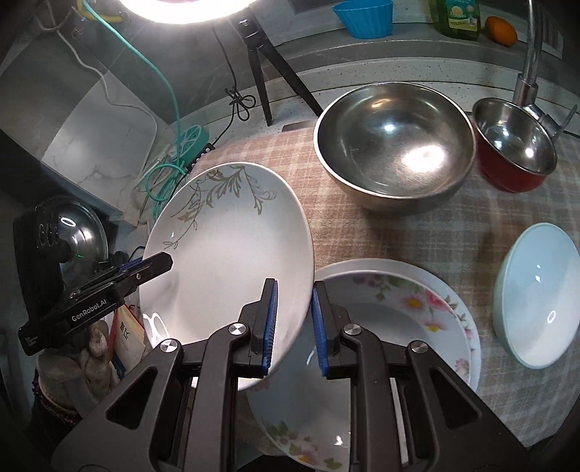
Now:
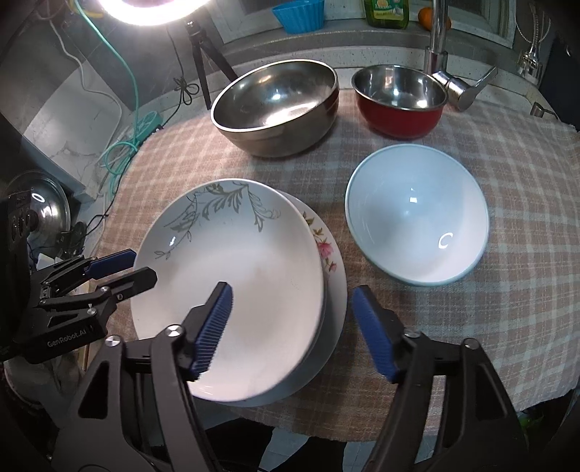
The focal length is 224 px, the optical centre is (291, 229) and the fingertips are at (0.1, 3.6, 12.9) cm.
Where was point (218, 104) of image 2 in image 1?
[322, 137]
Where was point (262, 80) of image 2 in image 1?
[375, 105]
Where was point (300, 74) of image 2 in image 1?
[418, 103]
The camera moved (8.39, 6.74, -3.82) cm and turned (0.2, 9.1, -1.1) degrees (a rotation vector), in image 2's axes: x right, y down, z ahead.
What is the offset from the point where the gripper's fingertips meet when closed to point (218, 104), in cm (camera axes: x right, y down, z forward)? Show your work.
Match in image 1: (322, 137)
Lens distortion: too large to triangulate
Depth by eye ≈ 22.6 cm
Right of the camera ≈ -8.6 cm
Down from the camera ≈ -14.8 cm
Offset = (right, down, depth) - fingertips = (-8.6, -14.8, 22.6) - (0.1, 3.6, 12.9) = (-8.7, -18.4, 9.7) cm
Between the fingers? no
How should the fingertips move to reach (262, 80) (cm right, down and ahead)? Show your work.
Match in image 1: (375, 105)
Lens distortion: too large to triangulate
Depth by eye ≈ 24.4 cm
Right of the camera ≈ -3.7 cm
Down from the camera ≈ -19.4 cm
Offset = (right, down, depth) - fingertips = (-3.7, -19.4, 24.4) - (0.1, 3.6, 12.9) = (-3.8, -23.0, 11.5) cm
Between the fingers? no
